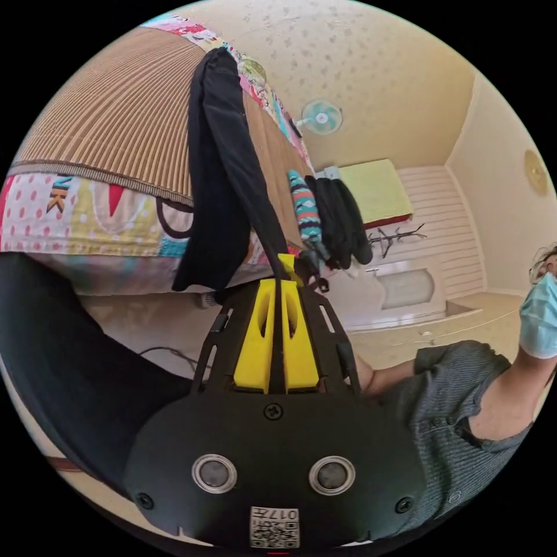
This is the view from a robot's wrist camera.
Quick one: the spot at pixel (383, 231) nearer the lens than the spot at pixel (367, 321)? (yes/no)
Yes
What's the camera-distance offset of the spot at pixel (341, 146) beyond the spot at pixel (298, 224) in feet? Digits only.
4.3
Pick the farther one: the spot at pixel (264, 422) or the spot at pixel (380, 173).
spot at pixel (380, 173)
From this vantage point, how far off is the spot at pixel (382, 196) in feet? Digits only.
8.6
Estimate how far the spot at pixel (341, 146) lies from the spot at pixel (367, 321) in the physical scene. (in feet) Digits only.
12.2
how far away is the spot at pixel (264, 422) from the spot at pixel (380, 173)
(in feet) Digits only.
13.1
